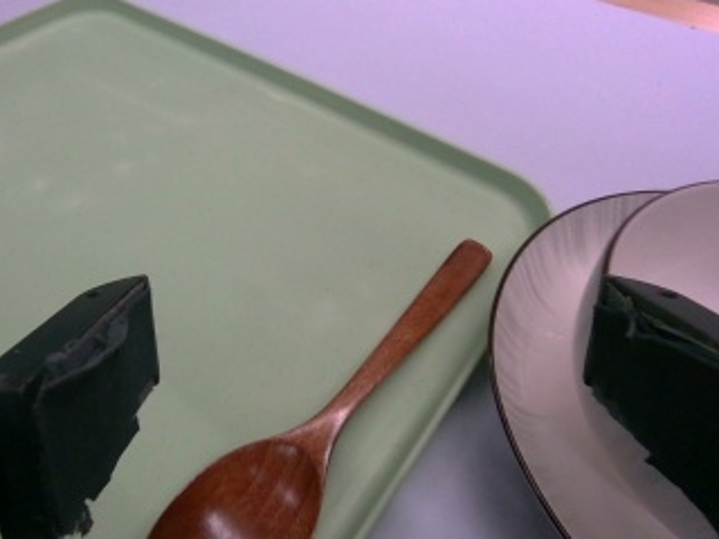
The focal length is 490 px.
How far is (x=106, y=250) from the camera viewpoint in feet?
0.724

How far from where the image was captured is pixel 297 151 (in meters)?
0.267

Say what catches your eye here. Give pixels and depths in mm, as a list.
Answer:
- tray [133,169]: 254 mm
- spoon [304,450]: 164 mm

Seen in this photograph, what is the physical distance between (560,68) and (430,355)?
239 mm

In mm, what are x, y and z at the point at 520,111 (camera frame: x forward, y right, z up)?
(301, 97, 96)

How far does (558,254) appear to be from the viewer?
20.8 cm

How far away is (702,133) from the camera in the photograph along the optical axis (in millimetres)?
293

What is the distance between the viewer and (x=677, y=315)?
78 millimetres

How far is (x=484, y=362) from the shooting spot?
0.196 metres

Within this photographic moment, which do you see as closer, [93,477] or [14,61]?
[93,477]

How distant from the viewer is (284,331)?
200 millimetres

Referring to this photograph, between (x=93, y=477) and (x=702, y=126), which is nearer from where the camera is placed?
(x=93, y=477)

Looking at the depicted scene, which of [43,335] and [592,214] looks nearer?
[43,335]

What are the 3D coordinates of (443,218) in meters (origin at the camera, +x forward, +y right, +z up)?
(0.241, 0.041, 0.025)

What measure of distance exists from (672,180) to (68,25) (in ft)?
1.339

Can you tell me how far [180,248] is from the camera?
224 mm
